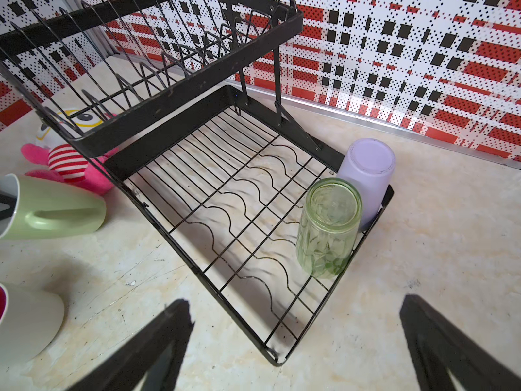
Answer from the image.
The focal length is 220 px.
Given the gripper's current pointing direction, how far ahead of the fingertips is the dish rack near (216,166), in millimeters? Leave out the unit.
=> 351
In this wrist-cam shot, is the dish rack right of the fingers?
=> No
How far is the lilac plastic tumbler laterally from where the fingertips are, in millimeters? Leave out the unit. Count right as positive.
=> 89
Please estimate how far the lilac plastic tumbler lies ahead of the gripper tips along its pointing axis. Measure in millimeters. Leave out the unit.
=> 197
